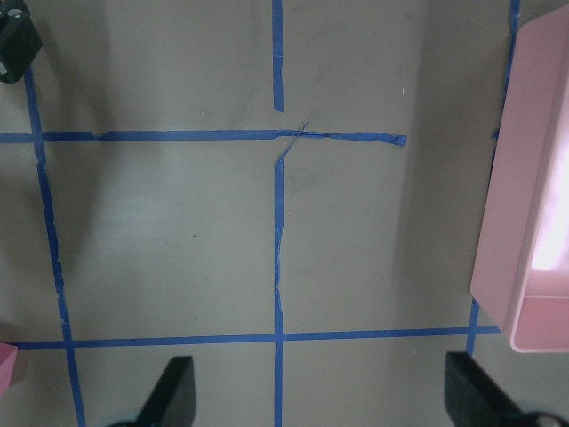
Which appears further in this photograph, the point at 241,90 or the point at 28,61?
the point at 241,90

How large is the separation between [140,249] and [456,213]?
352mm

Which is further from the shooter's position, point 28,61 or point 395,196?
point 395,196

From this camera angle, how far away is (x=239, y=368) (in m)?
0.493

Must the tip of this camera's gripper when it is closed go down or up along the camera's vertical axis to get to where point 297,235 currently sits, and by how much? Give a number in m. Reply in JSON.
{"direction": "up", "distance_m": 0.035}

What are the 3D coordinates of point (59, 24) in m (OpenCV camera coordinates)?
(-0.215, -0.181, 0.389)

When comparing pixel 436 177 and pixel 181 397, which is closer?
pixel 181 397

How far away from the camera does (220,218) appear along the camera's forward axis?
44.6 cm

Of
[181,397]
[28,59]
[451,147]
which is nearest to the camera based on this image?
[181,397]

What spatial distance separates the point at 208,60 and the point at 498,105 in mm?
303

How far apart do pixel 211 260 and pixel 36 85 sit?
0.245m

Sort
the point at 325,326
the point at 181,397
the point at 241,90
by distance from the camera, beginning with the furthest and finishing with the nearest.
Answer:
the point at 325,326 → the point at 241,90 → the point at 181,397

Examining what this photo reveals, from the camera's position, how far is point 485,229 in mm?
454

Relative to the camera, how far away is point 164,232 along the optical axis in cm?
44.6

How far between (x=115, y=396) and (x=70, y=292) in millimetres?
140

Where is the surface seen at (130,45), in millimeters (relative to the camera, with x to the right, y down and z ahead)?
(-150, -164, 398)

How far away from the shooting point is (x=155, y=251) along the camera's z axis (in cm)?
45.1

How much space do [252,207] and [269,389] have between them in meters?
0.228

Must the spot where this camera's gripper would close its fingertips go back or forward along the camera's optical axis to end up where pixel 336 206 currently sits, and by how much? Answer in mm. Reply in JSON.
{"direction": "forward", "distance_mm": 290}

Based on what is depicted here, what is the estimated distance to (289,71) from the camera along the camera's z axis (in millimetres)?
412

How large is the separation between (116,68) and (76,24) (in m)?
0.053

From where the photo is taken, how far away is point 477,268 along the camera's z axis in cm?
46.5

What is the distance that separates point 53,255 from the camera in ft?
1.460

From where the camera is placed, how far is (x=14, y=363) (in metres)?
0.474

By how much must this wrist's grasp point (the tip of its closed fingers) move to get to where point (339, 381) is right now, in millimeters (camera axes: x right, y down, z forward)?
(53, 146, 345)

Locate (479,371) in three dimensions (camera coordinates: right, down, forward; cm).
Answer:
(6.0, 4.9, 12.8)

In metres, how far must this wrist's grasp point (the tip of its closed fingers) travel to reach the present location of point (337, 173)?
0.302
